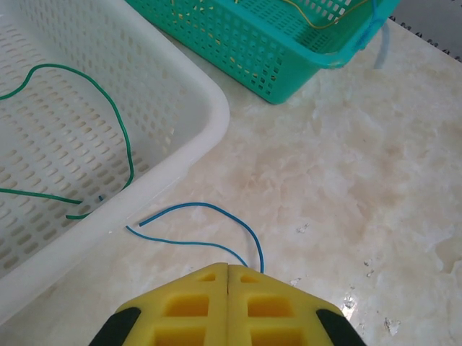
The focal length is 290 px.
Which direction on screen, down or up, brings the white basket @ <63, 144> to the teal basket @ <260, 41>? Up.
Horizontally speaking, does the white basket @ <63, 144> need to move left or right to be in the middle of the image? Right.
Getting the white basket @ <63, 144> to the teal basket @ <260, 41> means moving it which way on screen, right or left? Right.
